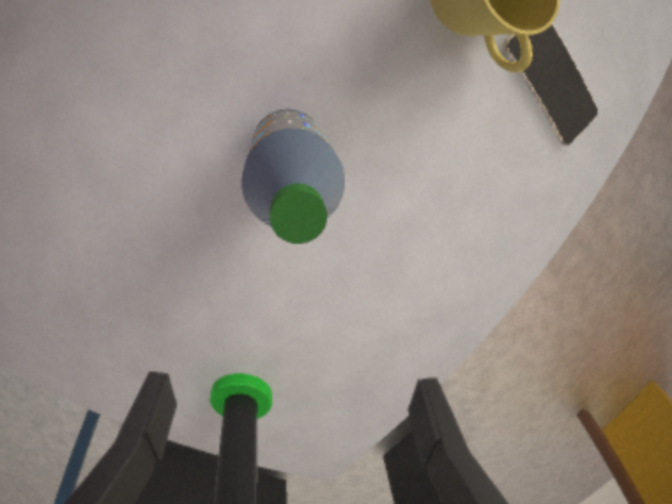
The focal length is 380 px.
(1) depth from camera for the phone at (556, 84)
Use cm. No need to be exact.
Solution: About 36 centimeters from the camera.
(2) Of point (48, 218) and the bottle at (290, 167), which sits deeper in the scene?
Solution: Point (48, 218), by depth.
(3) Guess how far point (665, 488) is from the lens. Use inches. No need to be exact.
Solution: Its depth is about 58 inches.
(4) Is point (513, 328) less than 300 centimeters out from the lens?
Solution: yes
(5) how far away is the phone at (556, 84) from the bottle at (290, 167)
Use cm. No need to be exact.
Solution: They're about 34 centimeters apart.
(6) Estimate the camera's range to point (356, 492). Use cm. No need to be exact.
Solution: Around 189 centimeters.
